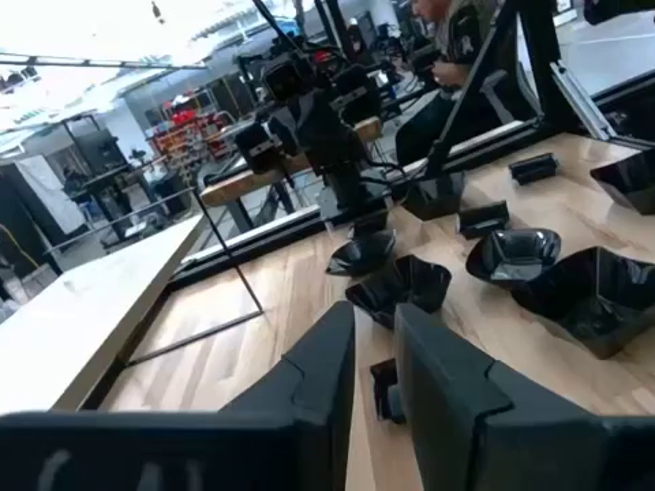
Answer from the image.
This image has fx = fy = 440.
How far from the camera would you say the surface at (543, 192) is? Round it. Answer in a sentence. I'd estimate 22 inches.
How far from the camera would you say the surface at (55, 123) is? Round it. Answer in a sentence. I'd estimate 156 inches.
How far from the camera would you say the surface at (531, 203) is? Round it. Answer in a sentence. I'd estimate 21 inches.
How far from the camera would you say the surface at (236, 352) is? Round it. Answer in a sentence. I'd estimate 20 inches.
